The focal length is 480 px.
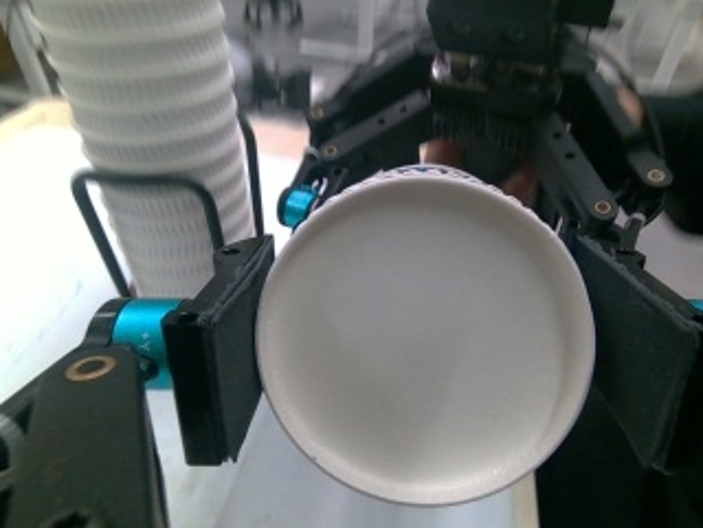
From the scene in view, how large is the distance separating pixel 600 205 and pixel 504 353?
9.3cm

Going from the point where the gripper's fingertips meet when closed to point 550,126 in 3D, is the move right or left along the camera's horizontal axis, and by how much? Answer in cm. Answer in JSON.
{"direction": "right", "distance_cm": 5.4}

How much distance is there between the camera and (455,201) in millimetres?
79

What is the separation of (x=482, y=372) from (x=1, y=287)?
384 millimetres

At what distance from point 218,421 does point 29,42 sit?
229.6cm

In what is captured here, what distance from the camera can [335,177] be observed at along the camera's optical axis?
186 millimetres

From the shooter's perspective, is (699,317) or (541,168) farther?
(541,168)

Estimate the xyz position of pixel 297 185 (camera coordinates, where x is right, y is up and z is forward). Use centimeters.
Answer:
(-2.0, 3.0, 18.6)

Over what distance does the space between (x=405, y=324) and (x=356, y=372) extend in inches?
0.47

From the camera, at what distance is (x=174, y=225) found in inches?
9.93

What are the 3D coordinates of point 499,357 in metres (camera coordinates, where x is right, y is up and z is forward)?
(0.025, -0.016, 0.080)

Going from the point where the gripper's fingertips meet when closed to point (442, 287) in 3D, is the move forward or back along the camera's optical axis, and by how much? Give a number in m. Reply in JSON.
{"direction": "back", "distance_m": 0.032}

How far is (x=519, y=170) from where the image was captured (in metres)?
0.188

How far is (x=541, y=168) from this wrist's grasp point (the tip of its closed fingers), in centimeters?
8.5

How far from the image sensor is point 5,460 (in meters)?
0.063

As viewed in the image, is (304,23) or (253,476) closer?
(253,476)

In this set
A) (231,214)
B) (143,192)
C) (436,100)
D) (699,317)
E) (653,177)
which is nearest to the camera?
(699,317)

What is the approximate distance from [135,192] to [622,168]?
21.4 centimetres

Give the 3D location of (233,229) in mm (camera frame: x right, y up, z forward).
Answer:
(-65, 19, 272)

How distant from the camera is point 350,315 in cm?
8.3

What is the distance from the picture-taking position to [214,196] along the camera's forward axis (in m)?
0.250

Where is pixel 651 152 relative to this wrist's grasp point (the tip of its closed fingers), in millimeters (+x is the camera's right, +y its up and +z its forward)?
(84, 44, 40)

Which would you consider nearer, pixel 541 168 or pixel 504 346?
pixel 504 346

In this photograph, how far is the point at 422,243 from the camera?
3.17 inches

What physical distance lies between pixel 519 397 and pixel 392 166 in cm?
13.1

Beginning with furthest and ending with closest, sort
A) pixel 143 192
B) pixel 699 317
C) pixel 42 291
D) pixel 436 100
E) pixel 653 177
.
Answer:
pixel 42 291
pixel 143 192
pixel 436 100
pixel 653 177
pixel 699 317

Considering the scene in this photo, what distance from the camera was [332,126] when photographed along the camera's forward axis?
0.195 m
